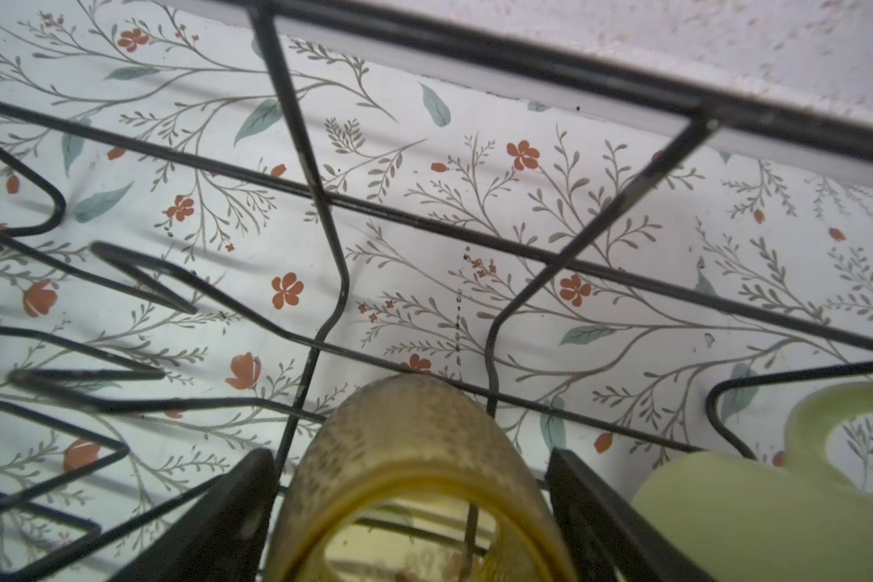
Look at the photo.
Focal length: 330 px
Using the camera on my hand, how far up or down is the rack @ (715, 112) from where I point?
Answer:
up by 8.7 centimetres
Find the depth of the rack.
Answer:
5.3 centimetres
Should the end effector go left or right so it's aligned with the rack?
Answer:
right
